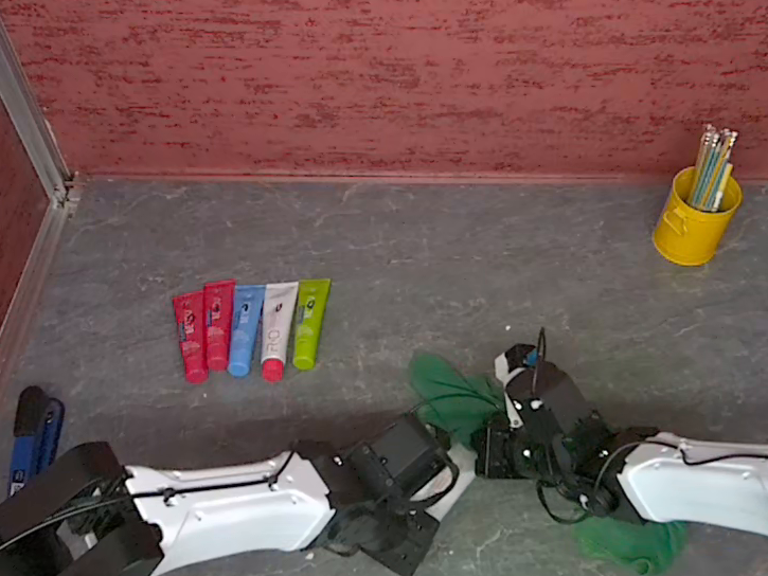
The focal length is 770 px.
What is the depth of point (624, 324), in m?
1.072
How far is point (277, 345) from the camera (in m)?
1.011
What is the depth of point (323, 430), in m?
0.970
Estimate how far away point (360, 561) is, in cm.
85.9
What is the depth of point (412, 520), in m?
0.783
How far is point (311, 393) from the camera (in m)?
1.000
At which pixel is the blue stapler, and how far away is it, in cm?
(38, 421), 93.3 cm
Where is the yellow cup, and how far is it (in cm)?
(688, 234), 107.1 cm
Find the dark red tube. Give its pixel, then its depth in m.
(191, 321), 1.047 m
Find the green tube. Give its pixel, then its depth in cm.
(313, 294), 107.8 cm
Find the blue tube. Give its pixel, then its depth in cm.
(247, 308), 106.1 cm
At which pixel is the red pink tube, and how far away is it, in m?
(217, 295), 1.075 m
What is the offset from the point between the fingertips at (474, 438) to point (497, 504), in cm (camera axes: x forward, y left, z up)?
-3.4, -2.4, -6.9
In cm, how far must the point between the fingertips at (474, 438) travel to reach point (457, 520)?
9.8
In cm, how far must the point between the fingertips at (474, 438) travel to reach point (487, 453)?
10.9
